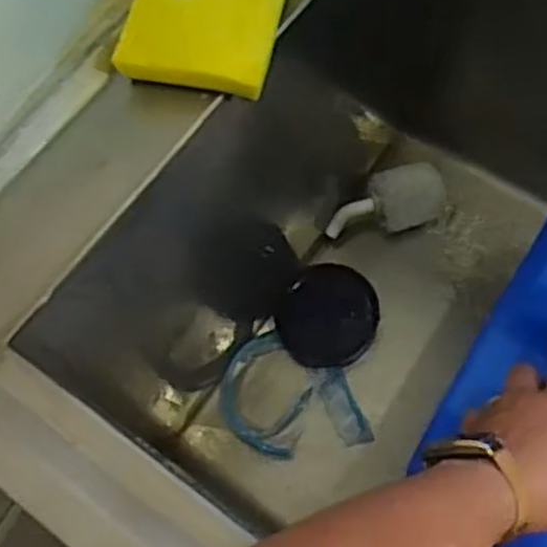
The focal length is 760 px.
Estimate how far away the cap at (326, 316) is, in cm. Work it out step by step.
Edge pixels: (273, 316), (380, 316)
Real size: about 11.3 cm
Apparent size = 380 - 273 = 107 px
Distance from the camera = focal length * real size / apparent size = 760 * 11.3 / 107 = 80.3 cm
